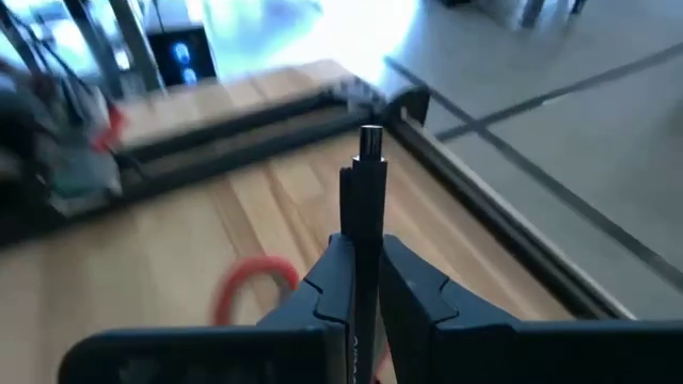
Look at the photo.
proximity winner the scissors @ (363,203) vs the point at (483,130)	The scissors @ (363,203).
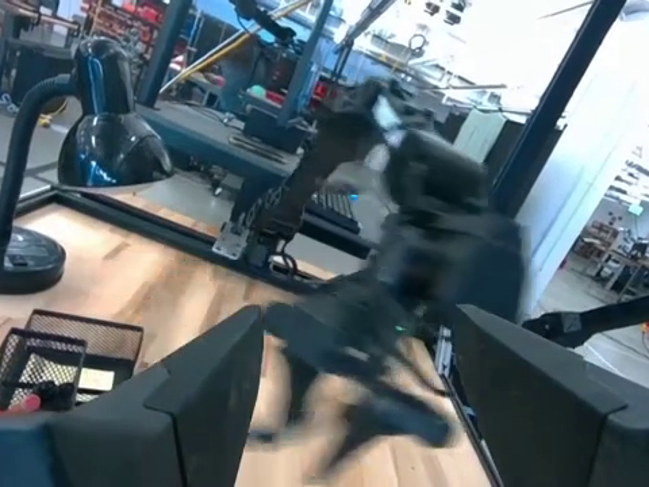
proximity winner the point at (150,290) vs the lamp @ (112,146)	The lamp @ (112,146).
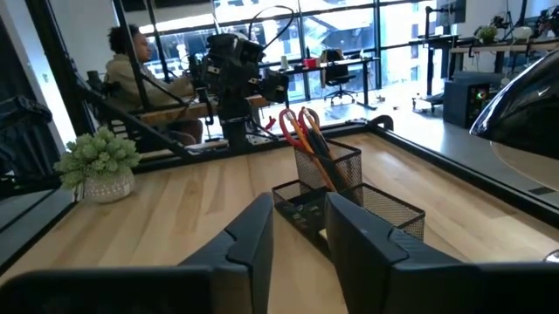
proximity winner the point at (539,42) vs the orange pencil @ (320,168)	The orange pencil @ (320,168).
